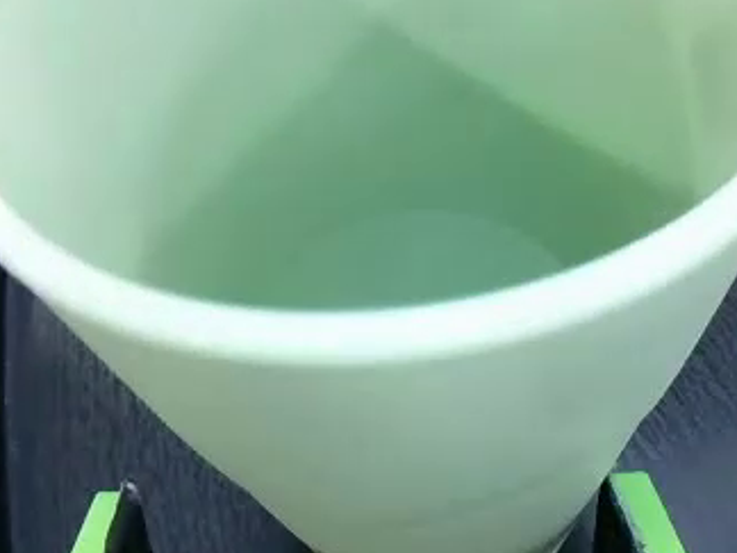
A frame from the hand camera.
If I'm looking through this camera, how far away is the point at (565,17)? Use centimetres. Digits only.
11.0
how far away is the point at (374,3) from the camera in this shot
Use centimetres. Digits only.
12.0
At what distance from the camera does the point at (292,19) appear? Use centimetres. Digits only.
12.0
